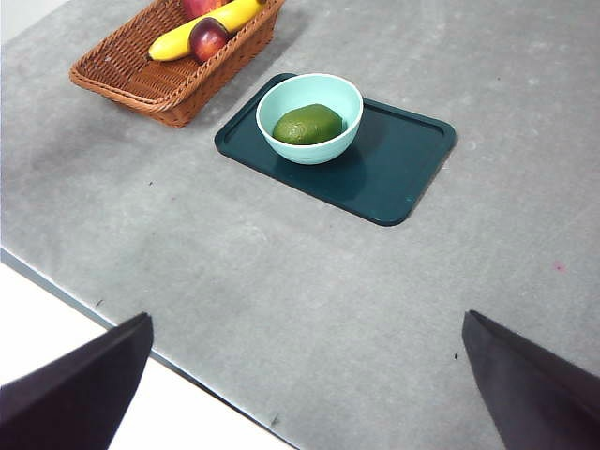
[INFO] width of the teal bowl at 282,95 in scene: 11.9 cm
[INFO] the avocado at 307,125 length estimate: 7.9 cm
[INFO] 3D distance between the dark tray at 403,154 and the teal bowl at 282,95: 15.9 cm
